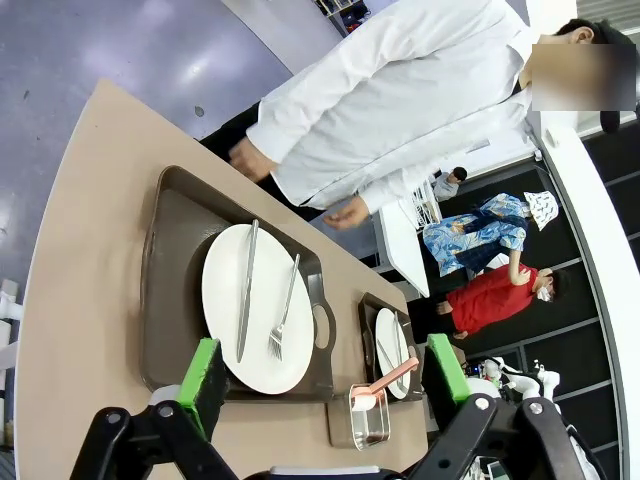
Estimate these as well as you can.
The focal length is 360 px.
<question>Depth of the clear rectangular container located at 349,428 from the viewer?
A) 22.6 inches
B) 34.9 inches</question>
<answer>A)</answer>
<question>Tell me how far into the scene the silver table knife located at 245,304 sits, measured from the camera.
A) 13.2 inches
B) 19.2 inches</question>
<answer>B)</answer>
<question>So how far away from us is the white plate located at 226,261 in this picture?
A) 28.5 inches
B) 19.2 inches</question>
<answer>B)</answer>
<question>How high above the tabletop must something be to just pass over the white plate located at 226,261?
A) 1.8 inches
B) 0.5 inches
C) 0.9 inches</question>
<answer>C)</answer>
